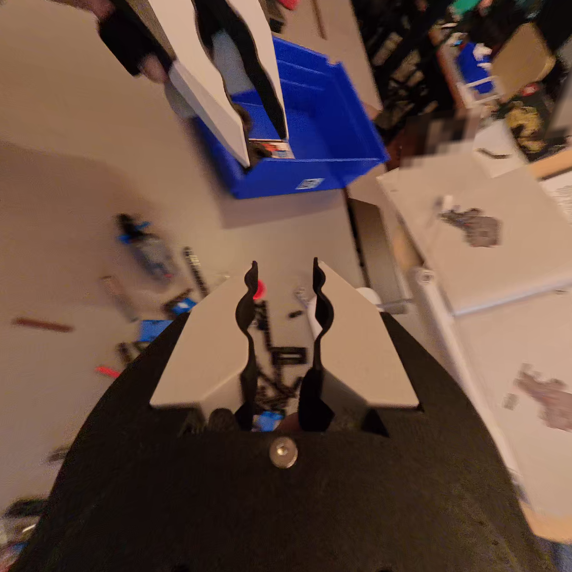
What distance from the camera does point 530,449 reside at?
22.0 cm

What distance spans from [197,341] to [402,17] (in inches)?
118.50

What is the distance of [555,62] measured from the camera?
213.5 cm

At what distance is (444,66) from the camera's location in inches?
60.13

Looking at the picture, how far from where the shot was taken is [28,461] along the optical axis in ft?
0.647

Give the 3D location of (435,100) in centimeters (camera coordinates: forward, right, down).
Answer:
(187.3, 116.6, -144.5)

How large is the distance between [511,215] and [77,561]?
0.344m

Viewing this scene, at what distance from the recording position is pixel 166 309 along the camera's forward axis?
0.899 feet

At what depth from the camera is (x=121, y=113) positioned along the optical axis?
1.047ft

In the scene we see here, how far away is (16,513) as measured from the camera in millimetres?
184

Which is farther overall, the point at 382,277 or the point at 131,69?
the point at 382,277

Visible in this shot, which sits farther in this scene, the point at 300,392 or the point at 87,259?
the point at 300,392

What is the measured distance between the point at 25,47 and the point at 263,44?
33.8 cm

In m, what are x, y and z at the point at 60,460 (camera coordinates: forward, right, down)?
(0.206, -0.194, 0.150)

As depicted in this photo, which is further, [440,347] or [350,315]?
[440,347]

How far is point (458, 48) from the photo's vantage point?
1760 mm

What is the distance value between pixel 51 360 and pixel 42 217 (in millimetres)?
146
